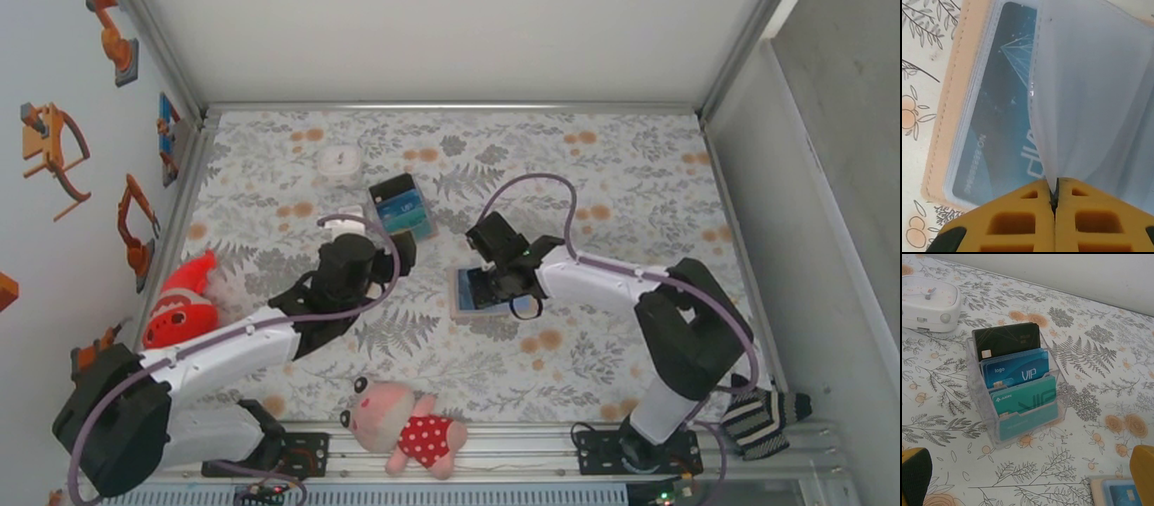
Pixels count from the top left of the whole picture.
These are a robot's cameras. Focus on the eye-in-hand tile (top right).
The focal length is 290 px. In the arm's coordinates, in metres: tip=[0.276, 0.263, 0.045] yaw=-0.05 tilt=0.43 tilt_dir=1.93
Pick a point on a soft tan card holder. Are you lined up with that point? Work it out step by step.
Soft tan card holder: pixel (951, 91)
Going straight down, the gripper lands at: (1064, 173)
Error right in the picture ≈ -0.054 m
Error up in the picture ≈ 0.031 m
Picture right, in the arm's axes = (cos(yaw), sin(yaw)) = (cos(-0.05), sin(-0.05)) = (0.999, -0.050)
Picture up, in the arm's axes = (-sin(yaw), cos(yaw)) = (0.050, 0.999)
Move = error right × picture right + error up × picture up = -0.054 × (0.999, -0.050) + 0.031 × (0.050, 0.999) = (-0.052, 0.034) m
New position = tip + move = (0.276, 0.263) + (-0.052, 0.034) = (0.224, 0.297) m
Length of the move = √((-0.052)² + 0.034²) = 0.062 m
Lined up (within 0.02 m)? 0.062 ≥ 0.02, so no
